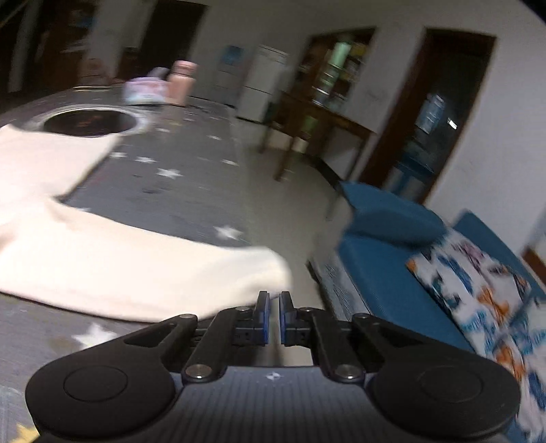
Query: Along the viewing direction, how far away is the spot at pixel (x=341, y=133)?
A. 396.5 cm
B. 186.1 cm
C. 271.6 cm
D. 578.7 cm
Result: C
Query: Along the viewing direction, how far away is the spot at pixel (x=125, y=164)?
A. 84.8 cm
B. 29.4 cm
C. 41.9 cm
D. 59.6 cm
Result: B
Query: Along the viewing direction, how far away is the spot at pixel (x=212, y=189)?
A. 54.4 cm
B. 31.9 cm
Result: B
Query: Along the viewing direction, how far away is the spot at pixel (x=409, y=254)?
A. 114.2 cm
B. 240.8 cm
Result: A
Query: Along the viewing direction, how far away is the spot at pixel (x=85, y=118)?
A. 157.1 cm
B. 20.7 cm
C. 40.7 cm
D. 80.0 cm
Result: C
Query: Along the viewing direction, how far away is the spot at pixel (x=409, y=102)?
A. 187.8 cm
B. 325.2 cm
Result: A
